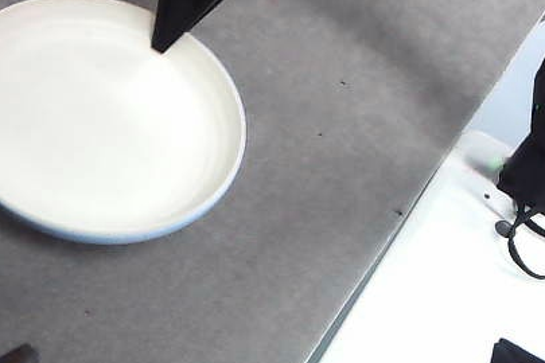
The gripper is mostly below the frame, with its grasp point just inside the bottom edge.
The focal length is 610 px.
How far away does the white plate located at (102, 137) sit from the point where this was shot? Answer in a sentence.
Answer:
The camera is separated from the white plate by 0.493 metres.
how much do we shift the wrist sideways to center the fingers on the white plate
Answer in a sentence.
Answer:
Seen from the wrist camera, the white plate is offset from the fingertips by 0.134 metres to the left.
